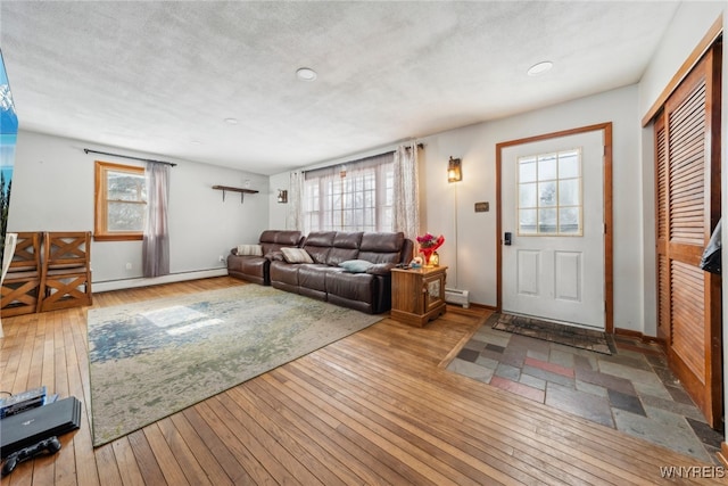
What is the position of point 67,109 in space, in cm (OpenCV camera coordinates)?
(-341, -153, 300)

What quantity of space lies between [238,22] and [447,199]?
9.62 feet

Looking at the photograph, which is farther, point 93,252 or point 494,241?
point 93,252

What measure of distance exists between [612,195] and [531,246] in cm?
86

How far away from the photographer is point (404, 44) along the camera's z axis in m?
1.96

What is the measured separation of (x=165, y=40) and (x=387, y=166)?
3.09 meters

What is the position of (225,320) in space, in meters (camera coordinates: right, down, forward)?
(-1.59, 0.89, 3.01)

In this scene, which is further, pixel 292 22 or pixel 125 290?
pixel 125 290

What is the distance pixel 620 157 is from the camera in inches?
101

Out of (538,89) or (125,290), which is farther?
(125,290)

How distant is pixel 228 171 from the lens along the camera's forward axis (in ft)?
19.3

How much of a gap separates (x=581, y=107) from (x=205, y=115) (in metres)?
4.26

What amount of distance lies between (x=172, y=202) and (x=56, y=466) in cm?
487

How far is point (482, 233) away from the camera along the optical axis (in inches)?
133

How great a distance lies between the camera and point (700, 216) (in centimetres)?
158

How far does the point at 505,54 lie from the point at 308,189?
14.0 ft

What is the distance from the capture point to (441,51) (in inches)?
80.0

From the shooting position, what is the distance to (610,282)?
2605 mm

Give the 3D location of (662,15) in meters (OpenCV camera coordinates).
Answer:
(1.95, -1.49, 1.71)

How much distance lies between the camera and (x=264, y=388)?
1.74 m

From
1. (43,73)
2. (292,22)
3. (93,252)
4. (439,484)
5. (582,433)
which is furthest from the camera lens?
(93,252)

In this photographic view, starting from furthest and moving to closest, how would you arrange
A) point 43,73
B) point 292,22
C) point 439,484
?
point 43,73 → point 292,22 → point 439,484

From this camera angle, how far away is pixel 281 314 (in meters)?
3.20
